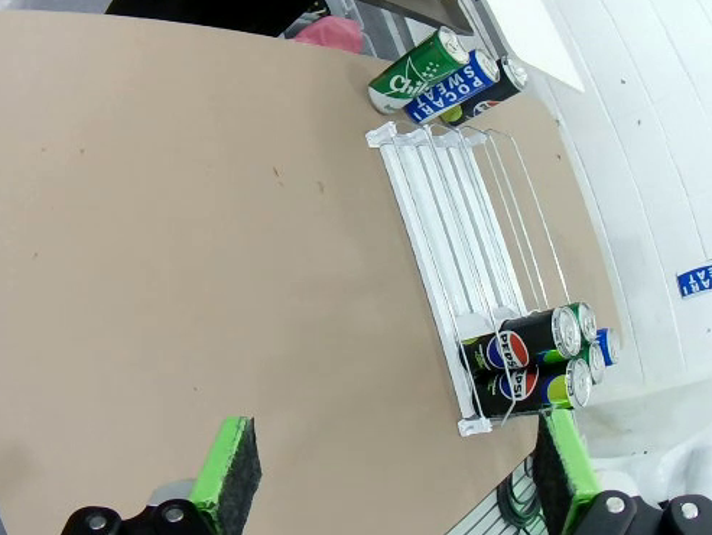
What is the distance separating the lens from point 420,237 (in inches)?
24.47

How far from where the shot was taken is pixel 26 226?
1.057 feet

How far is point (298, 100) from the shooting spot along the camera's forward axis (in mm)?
550

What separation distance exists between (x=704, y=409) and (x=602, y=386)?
0.481m

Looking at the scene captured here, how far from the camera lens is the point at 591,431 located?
2.112 meters

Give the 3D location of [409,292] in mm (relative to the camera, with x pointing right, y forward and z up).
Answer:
(61, 593, -29)

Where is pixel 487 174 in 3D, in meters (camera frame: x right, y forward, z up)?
(0.209, 0.803, 0.146)

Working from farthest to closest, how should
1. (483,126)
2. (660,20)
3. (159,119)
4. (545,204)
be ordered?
(660,20) > (545,204) > (483,126) > (159,119)

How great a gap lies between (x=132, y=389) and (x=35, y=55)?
0.284 metres

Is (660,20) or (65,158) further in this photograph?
(660,20)

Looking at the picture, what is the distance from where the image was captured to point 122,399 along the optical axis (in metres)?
0.342

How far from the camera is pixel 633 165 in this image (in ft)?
5.942

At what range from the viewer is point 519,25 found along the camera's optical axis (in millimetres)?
1215

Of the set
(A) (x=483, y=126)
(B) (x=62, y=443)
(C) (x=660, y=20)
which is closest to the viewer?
(B) (x=62, y=443)

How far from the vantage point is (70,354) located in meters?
0.324

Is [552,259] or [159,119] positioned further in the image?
[552,259]

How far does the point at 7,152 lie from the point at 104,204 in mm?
88

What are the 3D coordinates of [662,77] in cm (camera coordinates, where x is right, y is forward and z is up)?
(116.6, 164.8, 70.5)

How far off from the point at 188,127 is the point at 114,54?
0.322 feet

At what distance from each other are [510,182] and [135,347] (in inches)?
27.01

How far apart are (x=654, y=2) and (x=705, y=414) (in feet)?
5.292

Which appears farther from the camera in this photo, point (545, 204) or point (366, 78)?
point (545, 204)

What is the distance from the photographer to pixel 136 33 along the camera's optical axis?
42.5cm
